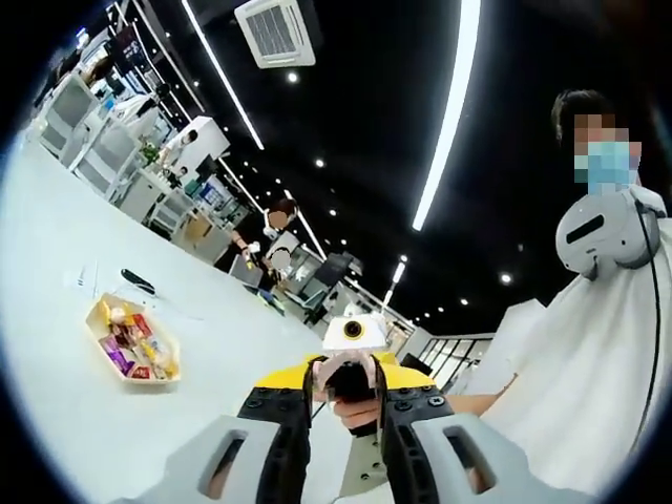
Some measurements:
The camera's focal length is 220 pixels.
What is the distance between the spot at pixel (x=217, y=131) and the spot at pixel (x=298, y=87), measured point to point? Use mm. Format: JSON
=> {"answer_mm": 3141}
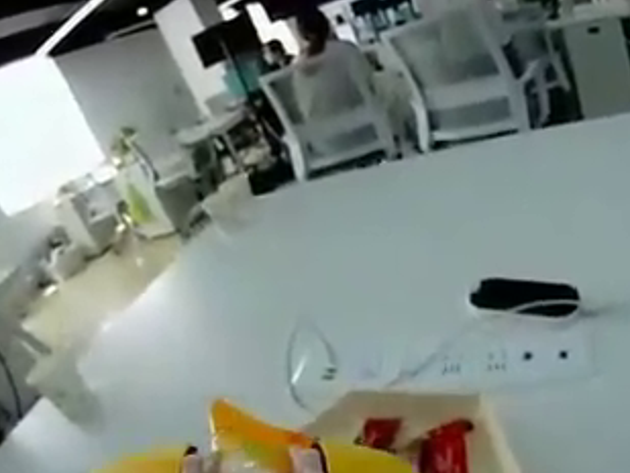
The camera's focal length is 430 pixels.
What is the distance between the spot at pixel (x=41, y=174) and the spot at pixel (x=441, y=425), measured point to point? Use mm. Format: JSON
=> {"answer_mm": 5311}
